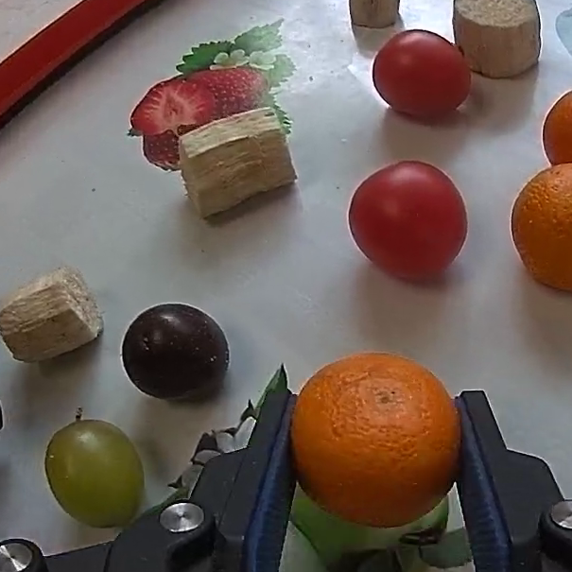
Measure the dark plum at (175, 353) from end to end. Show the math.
Actual span ≈ 2.5 cm
Edge pixels: (175, 303), (175, 401)
Span in the image = 401 − 303 = 98 px
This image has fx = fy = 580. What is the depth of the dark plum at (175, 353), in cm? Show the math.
Distance from the camera = focal length × actual span / span in the image = 580 × 2.5 / 98 = 14.8 cm
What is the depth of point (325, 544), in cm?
12.8
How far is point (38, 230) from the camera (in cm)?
19.5
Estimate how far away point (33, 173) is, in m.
0.214
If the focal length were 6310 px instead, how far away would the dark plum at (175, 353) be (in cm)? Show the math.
Distance from the camera = focal length × actual span / span in the image = 6310 × 2.5 / 98 = 161.0 cm
